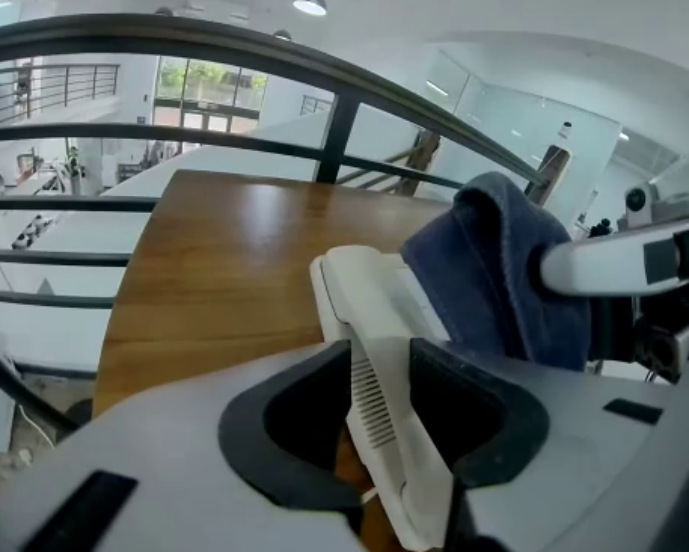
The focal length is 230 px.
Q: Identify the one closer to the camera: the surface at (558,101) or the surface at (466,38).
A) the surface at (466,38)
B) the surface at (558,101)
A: A
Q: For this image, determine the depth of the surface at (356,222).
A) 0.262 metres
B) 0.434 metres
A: B
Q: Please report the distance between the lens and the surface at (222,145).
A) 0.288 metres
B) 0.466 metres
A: B
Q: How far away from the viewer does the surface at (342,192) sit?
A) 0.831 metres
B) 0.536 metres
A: B
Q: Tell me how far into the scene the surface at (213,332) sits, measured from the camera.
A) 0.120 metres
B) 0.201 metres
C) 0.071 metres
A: B
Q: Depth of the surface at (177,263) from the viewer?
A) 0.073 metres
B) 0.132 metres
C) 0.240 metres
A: C
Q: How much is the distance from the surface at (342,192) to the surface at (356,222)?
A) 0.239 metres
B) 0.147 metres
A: B
